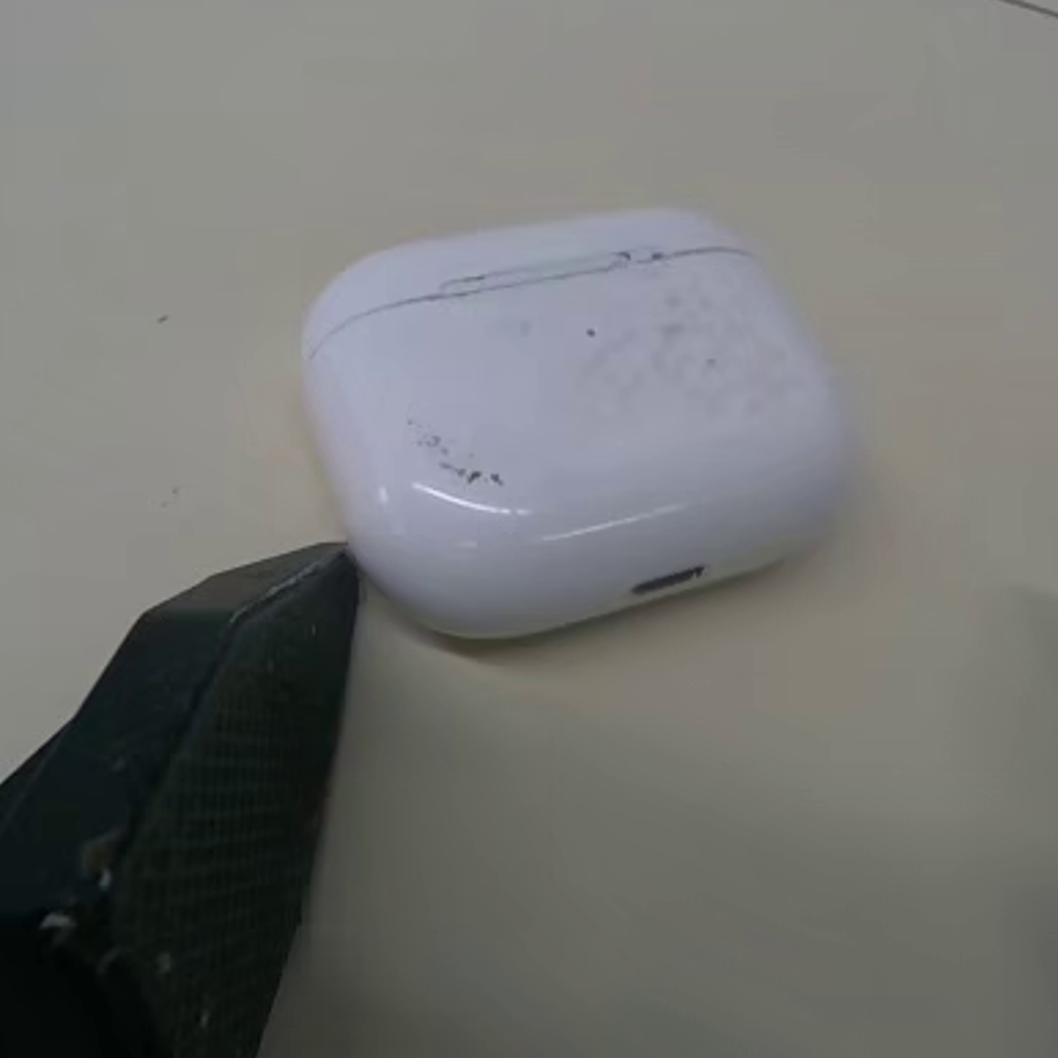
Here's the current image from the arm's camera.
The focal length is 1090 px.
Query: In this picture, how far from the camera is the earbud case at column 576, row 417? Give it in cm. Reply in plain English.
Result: I'd say 9.8 cm.
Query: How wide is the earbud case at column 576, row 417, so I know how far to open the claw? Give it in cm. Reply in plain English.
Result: That'd be about 4.8 cm.
